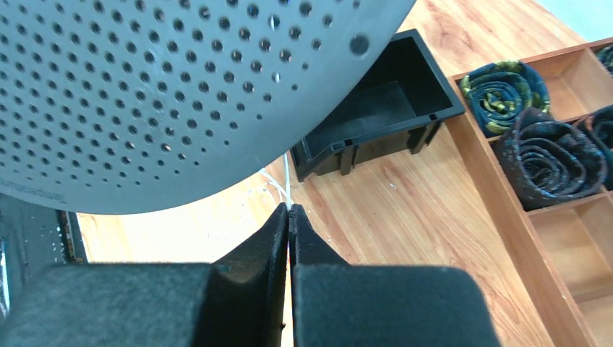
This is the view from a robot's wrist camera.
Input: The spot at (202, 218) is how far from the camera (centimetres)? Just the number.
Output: 36.6
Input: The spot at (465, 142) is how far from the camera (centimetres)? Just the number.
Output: 35.9
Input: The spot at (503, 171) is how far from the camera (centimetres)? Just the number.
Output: 31.3
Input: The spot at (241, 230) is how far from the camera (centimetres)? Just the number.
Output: 35.7
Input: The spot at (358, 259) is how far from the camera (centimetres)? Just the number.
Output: 33.7
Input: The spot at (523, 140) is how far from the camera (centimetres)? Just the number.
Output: 32.5
